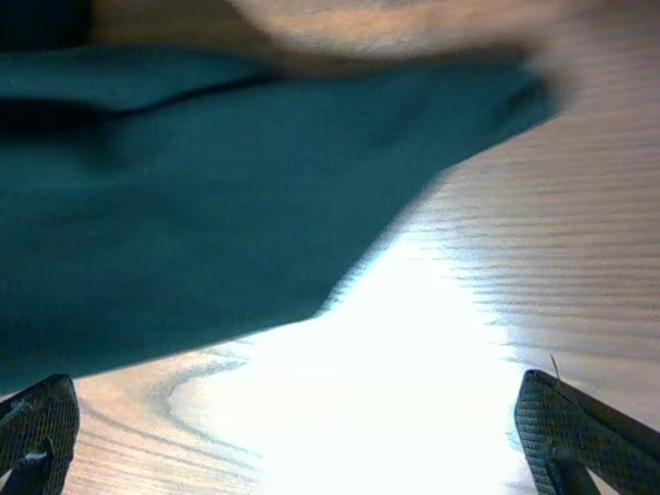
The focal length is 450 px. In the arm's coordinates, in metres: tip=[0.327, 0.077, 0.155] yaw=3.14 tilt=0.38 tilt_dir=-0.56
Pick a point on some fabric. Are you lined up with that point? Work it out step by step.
Fabric: pixel (127, 200)
Spot straight below the gripper: (391, 243)
Gap right in the image ≈ -0.149 m
Gap up in the image ≈ 0.022 m
Image right, in the arm's axes = (cos(yaw), sin(yaw)) = (cos(3.14), sin(3.14)) = (-1.000, 0.002)
Image up, in the arm's axes = (-sin(yaw), cos(yaw)) = (-0.002, -1.000)
Move = gap right × image right + gap up × image up = -0.149 × (-1.000, 0.002) + 0.022 × (-0.002, -1.000) = (0.149, -0.022) m
New position = tip + move = (0.327, 0.077) + (0.149, -0.022) = (0.476, 0.055) m
Distance to move = √(0.149² + (-0.022)²) = 0.151 m
Lined up (within 0.02 m)? 0.151 ≥ 0.02, so no
